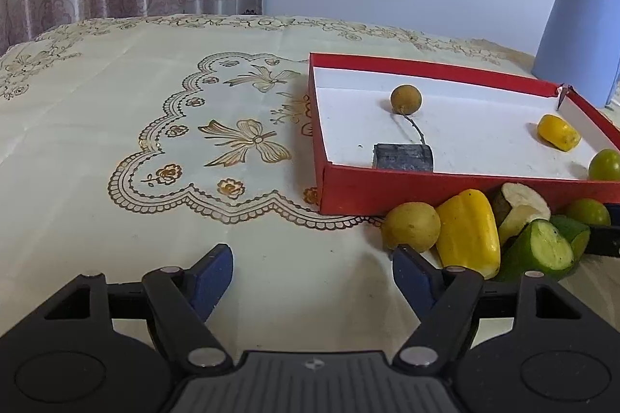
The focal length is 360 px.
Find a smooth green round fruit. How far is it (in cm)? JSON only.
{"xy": [585, 210], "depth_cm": 18.3}
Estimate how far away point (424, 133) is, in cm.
28.7
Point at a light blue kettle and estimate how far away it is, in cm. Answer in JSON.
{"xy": [583, 47], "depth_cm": 41.5}
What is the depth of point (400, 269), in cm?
13.1
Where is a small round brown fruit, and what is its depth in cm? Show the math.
Location: (406, 99)
Endpoints: (390, 99), (421, 99)
Span in the image = 421 - 390 = 31 px
Physical span ~ 2.7 cm
Distance = focal length * physical span / span in the image = 360 * 2.7 / 31 = 31.4 cm
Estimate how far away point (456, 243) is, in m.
0.172
